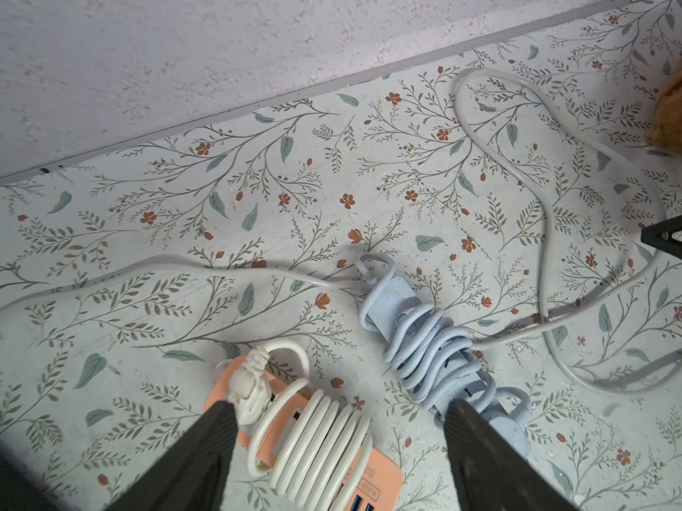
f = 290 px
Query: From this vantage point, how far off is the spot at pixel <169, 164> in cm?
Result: 31.4 cm
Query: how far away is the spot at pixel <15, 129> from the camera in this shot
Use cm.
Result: 28.7 cm
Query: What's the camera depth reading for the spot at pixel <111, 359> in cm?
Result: 26.7 cm
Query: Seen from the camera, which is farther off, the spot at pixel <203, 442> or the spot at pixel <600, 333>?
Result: The spot at pixel <600, 333>
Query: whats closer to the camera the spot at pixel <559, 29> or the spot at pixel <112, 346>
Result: The spot at pixel <112, 346>
